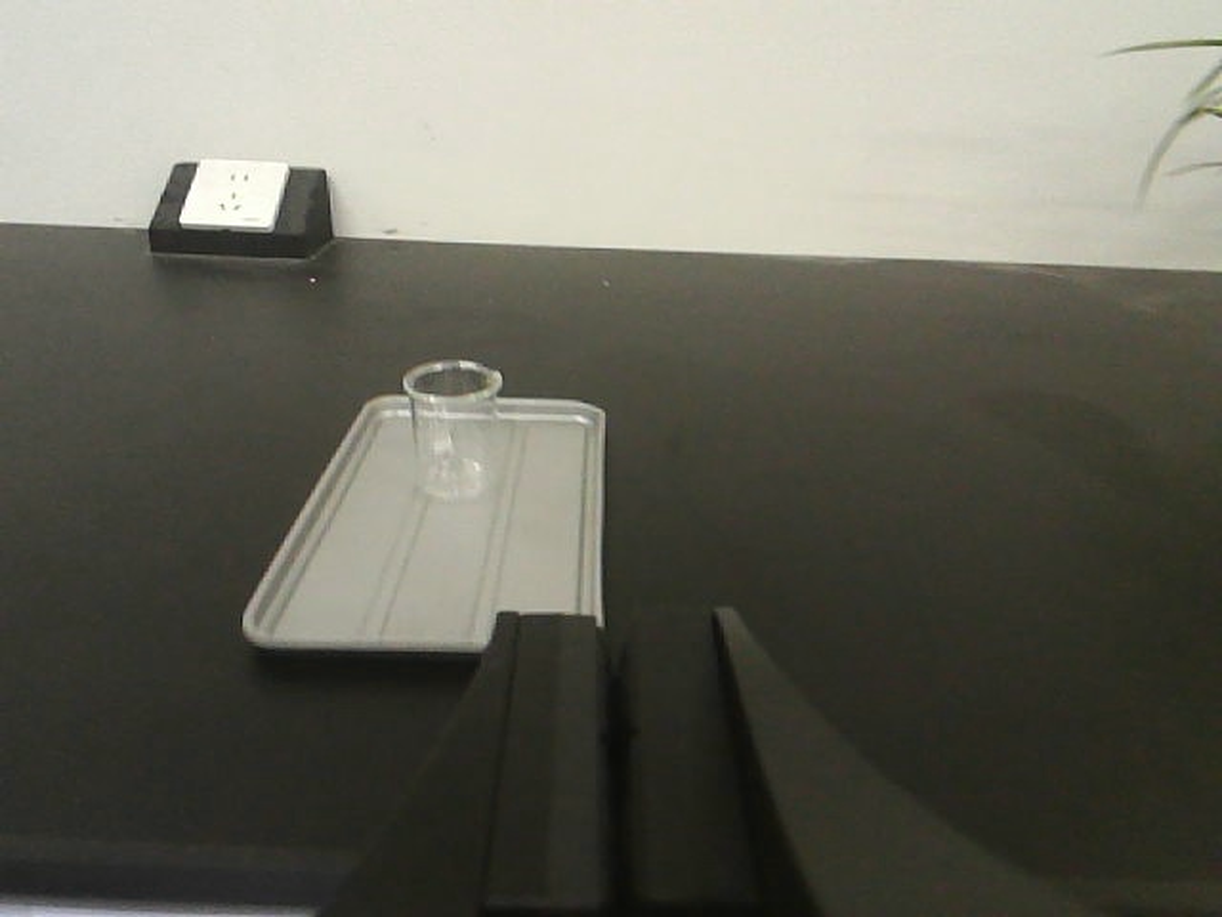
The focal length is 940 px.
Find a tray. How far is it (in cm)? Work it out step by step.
Position in the image: (384, 568)
Edge pixels: (295, 521), (600, 528)
Size in the image = √((600 - 295)² + (528 - 521)²) = 305 px
Real size ≈ 14.9 cm
Distance = focal length · real size / size in the image = 940 · 14.9 / 305 = 45.9 cm
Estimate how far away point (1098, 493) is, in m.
0.546
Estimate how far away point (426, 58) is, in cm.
91.4
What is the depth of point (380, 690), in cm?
36.8
